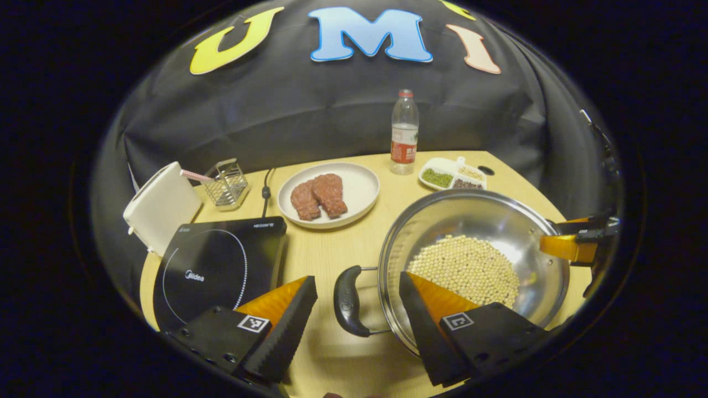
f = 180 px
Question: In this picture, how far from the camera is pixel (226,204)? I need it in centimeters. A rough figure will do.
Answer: 35 centimeters

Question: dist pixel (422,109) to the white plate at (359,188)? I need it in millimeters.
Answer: 335 millimeters

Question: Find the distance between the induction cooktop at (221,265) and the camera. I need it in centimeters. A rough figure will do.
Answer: 18 centimeters

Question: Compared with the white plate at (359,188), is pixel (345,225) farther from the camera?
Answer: No

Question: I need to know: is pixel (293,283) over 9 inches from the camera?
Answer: No

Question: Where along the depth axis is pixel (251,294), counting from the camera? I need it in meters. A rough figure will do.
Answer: 0.15 meters

